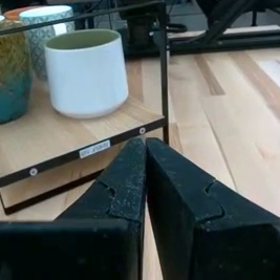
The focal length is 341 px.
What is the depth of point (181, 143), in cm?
42.6
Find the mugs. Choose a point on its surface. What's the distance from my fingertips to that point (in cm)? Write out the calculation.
Where the fingertips would meet: at (143, 154), depth ≈ 11.0 cm
Mugs: at (86, 71), depth ≈ 38.9 cm
Ahead = object depth - fingertip depth = 38.9 - 11.0 = 27.9 cm
Right of the fingertips ≈ -4.0 cm
Down from the fingertips ≈ -4.6 cm
Distance = √(ahead² + right² + down²) = √(27.9² + (-4.0)² + (-4.6)²) = 28.6 cm
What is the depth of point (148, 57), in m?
0.74
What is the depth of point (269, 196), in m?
0.33
